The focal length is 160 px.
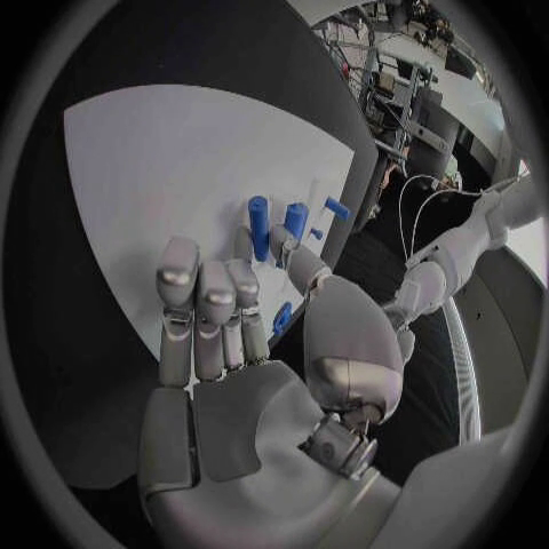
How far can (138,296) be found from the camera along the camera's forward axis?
8.7 centimetres

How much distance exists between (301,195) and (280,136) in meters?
0.074

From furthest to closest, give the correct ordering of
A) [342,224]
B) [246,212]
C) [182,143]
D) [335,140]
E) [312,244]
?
[342,224] > [312,244] > [335,140] > [246,212] > [182,143]

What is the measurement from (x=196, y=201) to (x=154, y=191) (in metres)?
0.029

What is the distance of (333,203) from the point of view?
226 millimetres

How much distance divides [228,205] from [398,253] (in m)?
3.399

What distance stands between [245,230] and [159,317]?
0.098 meters

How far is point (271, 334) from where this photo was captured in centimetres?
38.9

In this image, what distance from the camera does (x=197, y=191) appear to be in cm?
8.8

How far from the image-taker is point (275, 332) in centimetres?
37.6

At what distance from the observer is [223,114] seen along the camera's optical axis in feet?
0.238

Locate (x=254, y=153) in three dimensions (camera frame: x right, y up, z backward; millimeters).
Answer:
(-12, 74, -104)

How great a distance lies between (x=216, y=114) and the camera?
0.070 metres

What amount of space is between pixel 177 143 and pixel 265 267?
0.484 ft

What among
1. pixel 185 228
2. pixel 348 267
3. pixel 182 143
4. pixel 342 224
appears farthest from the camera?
pixel 348 267

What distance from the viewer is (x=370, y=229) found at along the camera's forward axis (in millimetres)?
2591

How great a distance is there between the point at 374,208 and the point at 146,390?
196.8cm

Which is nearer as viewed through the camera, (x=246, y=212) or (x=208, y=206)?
(x=208, y=206)

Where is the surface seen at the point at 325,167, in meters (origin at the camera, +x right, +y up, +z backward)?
(0.077, 0.121, -0.189)

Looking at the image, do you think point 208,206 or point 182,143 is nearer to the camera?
point 182,143

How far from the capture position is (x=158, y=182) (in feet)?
0.219

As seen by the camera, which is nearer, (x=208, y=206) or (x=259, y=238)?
(x=208, y=206)

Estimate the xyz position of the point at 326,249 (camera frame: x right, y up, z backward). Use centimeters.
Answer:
(16.3, 5.7, -42.8)
